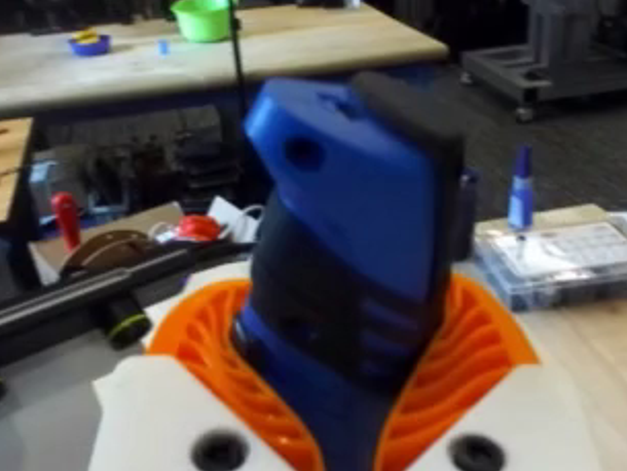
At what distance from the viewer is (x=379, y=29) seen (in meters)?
2.498

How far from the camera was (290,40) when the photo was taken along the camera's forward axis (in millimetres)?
2433

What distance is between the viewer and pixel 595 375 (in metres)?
0.718

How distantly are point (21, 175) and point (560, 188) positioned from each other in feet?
7.390

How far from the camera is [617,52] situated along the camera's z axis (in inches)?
166.78

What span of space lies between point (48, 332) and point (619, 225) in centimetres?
80.8

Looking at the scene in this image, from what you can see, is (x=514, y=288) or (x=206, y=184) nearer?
(x=514, y=288)

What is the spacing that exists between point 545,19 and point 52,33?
2541 millimetres

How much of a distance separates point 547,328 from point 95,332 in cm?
60.6

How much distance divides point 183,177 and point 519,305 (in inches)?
94.58

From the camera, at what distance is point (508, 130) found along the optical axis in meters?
3.812

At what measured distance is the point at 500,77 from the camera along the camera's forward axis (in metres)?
4.075

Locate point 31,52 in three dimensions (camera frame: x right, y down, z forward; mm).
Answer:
(-933, -607, 2528)

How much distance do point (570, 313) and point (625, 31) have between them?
391.2 cm

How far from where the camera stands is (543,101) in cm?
396.2

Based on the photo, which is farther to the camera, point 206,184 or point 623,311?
point 206,184

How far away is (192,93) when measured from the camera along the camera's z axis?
217.0 centimetres

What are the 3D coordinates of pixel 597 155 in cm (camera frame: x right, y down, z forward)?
(130.6, -36.8, 344.6)

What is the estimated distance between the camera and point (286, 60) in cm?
218.1

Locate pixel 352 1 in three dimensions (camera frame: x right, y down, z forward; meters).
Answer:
(0.149, -0.891, 2.879)
